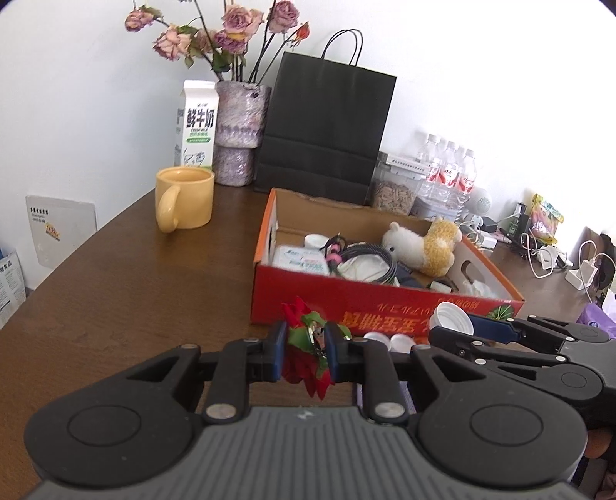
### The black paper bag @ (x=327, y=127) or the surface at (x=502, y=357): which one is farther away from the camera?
the black paper bag @ (x=327, y=127)

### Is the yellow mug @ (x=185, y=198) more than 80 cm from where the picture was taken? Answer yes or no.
no

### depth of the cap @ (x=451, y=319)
21.9 cm

